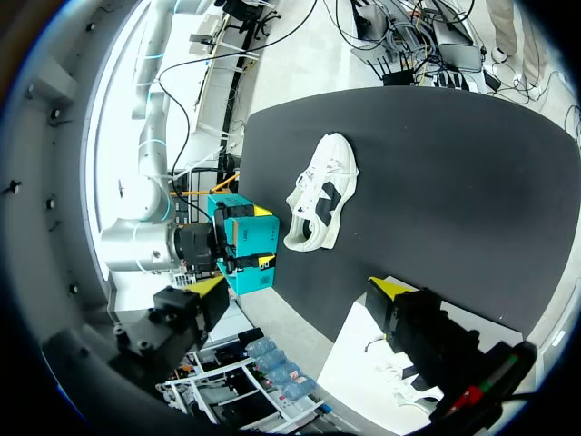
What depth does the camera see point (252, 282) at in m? The estimated depth of point (252, 282) from the camera is 0.65 meters.
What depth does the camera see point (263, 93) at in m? The estimated depth of point (263, 93) from the camera is 2.19 meters.
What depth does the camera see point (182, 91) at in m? The estimated depth of point (182, 91) from the camera is 2.25 meters.
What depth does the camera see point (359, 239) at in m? The estimated depth of point (359, 239) from the camera is 0.42 meters.
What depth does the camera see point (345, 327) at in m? The estimated depth of point (345, 327) from the camera is 0.28 meters.
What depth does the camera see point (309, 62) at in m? The estimated depth of point (309, 62) from the camera is 1.53 meters.
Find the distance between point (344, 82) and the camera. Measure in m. From the lens, point (344, 82) is about 1.25 meters away.
